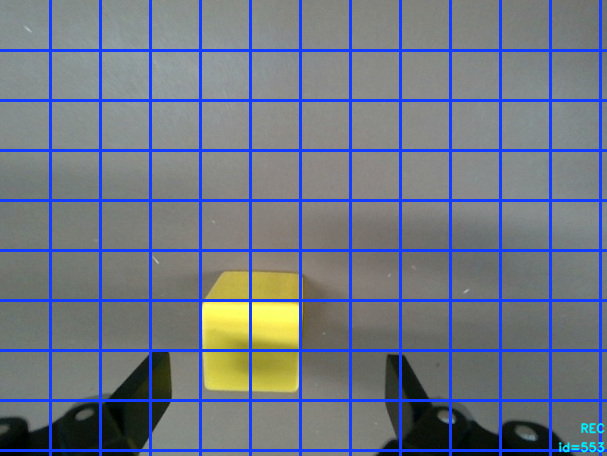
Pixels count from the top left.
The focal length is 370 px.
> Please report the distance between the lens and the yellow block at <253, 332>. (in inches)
7.2 inches.
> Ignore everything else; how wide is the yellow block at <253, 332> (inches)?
2.0 inches.
